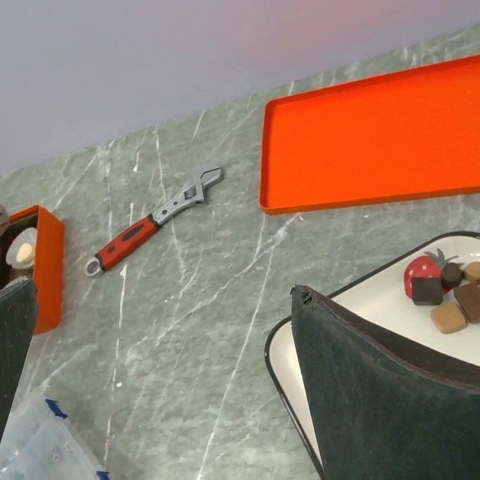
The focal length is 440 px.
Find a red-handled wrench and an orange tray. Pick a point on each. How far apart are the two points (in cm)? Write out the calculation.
Red-handled wrench: at (205, 175), depth ≈ 65.1 cm
Orange tray: at (432, 130), depth ≈ 53.6 cm
Difference across the image ≈ 27.8 cm
Depth difference = 65.1 - 53.6 = 11.5 cm
Total distance = √(difference across the image² + depth difference²) = √(27.8² + 11.5²) = 30.1 cm
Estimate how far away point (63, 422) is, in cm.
52.0
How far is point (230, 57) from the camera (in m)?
0.657
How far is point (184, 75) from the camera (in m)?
0.689
